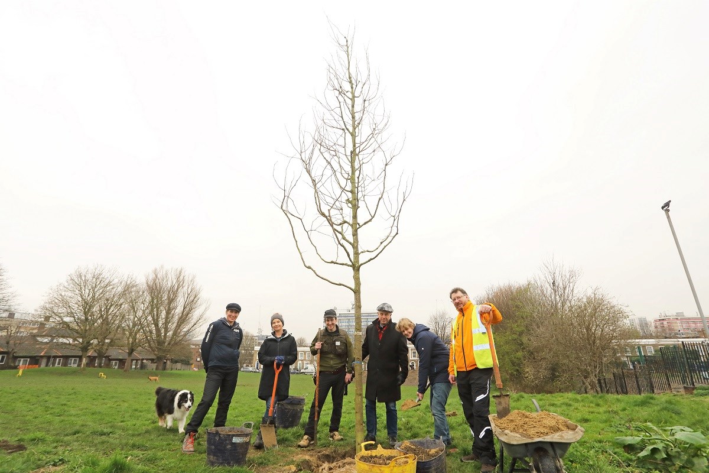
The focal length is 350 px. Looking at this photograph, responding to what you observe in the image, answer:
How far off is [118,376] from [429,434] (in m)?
36.2

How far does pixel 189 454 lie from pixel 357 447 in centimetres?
275

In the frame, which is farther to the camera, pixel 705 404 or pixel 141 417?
pixel 141 417

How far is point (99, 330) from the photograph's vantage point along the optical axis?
3334cm

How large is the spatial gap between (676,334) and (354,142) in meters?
100

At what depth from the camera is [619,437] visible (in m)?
4.79

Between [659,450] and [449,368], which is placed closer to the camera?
[659,450]

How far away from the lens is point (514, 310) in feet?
76.8

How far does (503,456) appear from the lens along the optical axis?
405 cm

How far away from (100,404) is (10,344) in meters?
49.2

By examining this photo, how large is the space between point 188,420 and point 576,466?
810cm

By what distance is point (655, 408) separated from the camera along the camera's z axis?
720cm

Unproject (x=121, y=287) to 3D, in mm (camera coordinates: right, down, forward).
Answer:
(-22919, 4967, 34906)

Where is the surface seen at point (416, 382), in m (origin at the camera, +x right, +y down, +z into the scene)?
(7.42, 17.58, 42.69)

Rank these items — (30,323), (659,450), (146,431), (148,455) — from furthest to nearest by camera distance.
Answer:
(30,323), (146,431), (148,455), (659,450)

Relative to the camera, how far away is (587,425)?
20.8ft

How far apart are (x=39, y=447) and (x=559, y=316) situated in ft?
61.8

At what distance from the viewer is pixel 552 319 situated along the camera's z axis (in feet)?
56.2

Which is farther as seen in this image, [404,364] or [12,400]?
[12,400]

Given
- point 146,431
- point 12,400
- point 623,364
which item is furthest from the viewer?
point 623,364

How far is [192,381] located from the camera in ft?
108

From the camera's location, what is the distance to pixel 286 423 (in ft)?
22.8

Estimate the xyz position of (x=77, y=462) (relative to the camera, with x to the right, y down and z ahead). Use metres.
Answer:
(-3.46, 2.82, 4.43)
